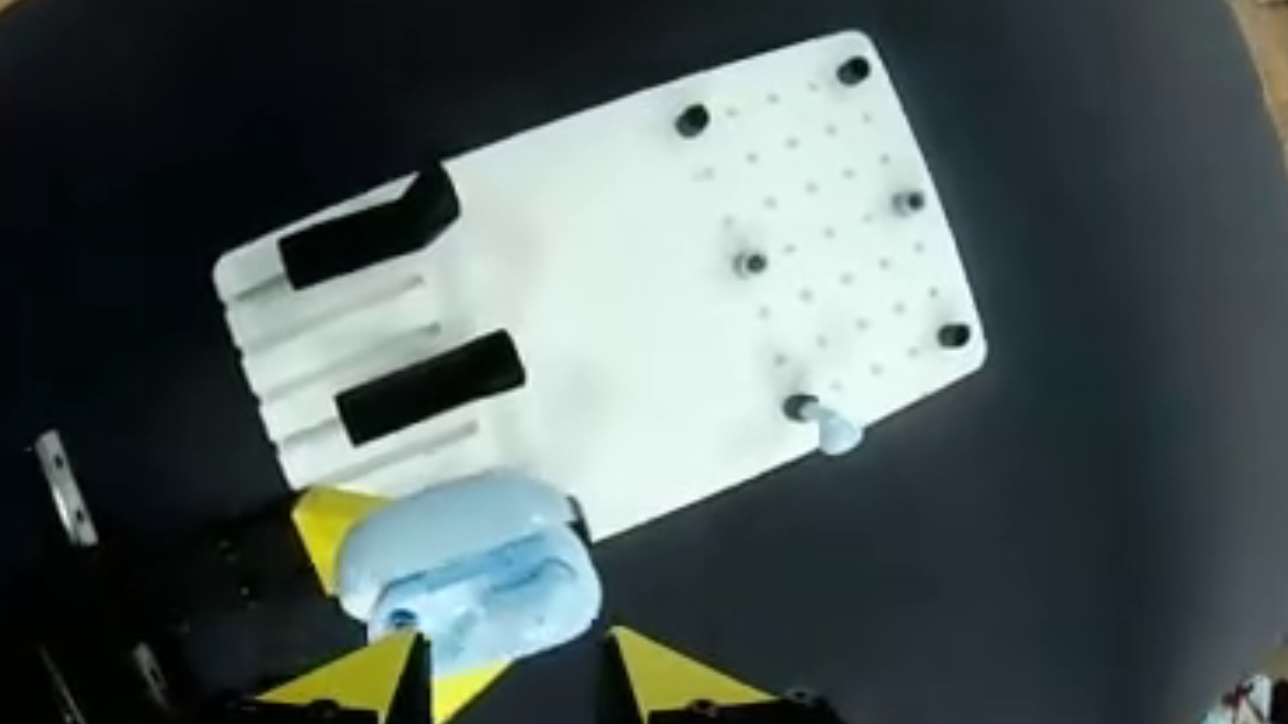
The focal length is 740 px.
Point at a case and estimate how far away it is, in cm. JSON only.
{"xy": [470, 561], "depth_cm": 14.4}
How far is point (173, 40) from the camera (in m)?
0.274
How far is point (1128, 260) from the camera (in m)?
0.301
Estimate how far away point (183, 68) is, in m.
0.275
